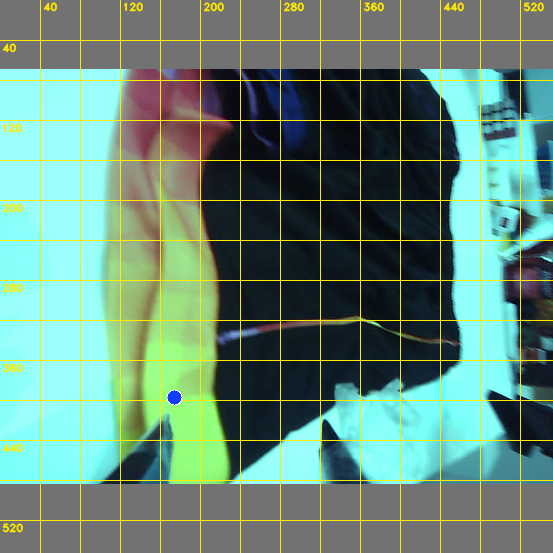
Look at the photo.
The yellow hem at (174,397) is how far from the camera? 15.1 centimeters.
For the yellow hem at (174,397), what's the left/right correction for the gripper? 3.3 centimeters left.
